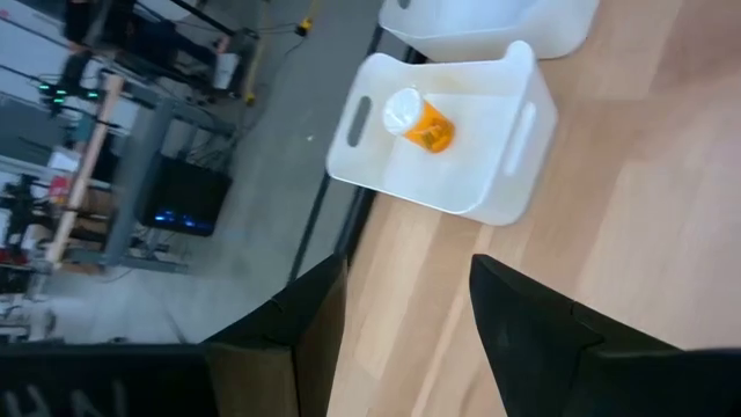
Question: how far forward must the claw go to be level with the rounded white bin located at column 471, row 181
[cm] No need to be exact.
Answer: Around 26cm to go.

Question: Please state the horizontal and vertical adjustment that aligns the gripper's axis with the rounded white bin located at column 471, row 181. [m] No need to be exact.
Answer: It's 0.08m to the right and 0.04m down in the gripper's frame.

